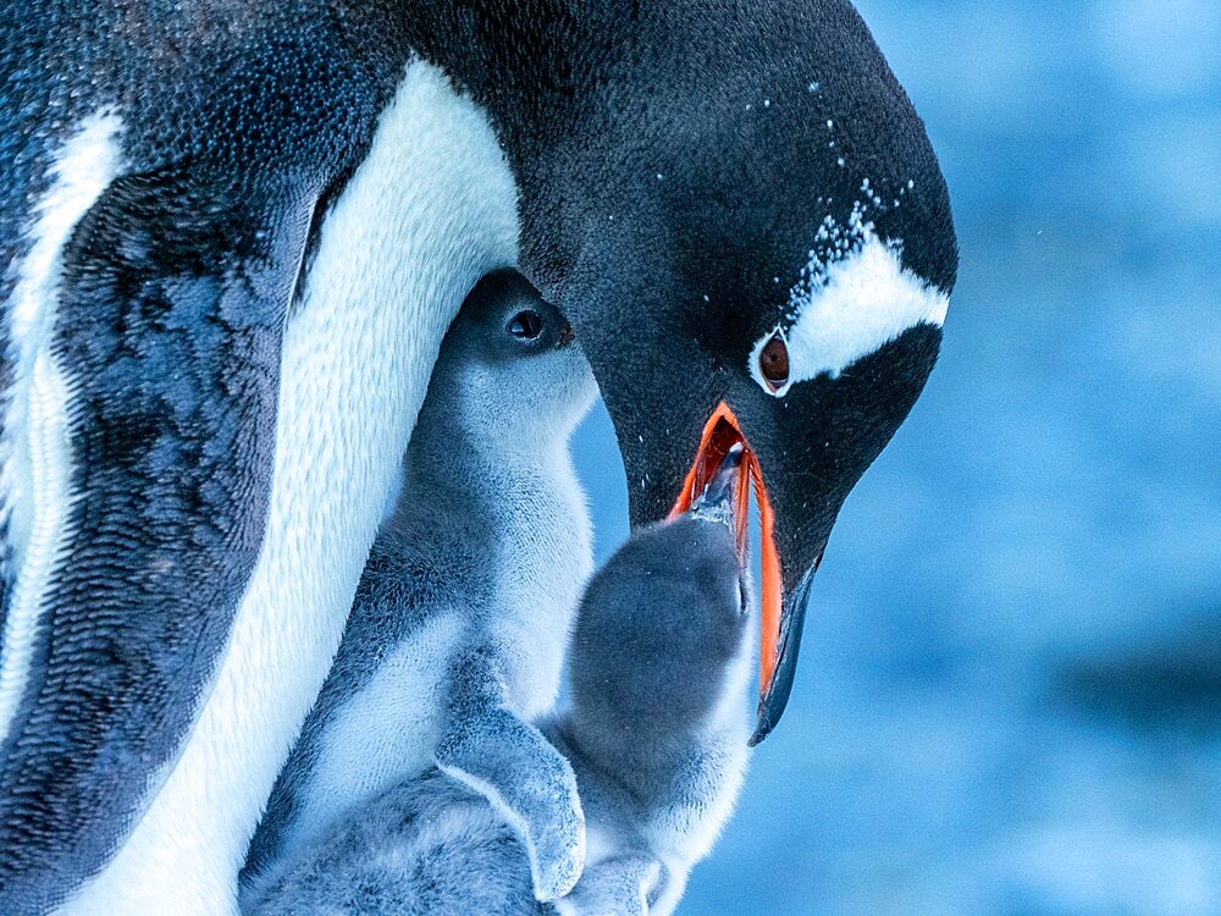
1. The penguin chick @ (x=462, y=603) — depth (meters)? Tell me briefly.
It's about 0.606 metres away.
